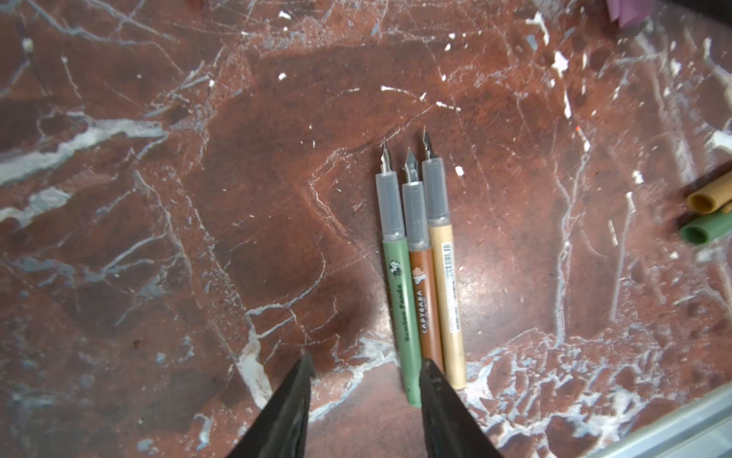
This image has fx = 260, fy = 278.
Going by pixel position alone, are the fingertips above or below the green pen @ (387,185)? below
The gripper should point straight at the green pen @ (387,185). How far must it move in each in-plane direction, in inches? 0.5 in right, 2.0 in up
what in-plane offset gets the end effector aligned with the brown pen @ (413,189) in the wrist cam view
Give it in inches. 1.0 in right, 1.9 in up
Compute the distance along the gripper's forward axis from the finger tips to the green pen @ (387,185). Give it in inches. 2.2 in
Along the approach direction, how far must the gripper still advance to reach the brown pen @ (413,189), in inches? 2.2 in
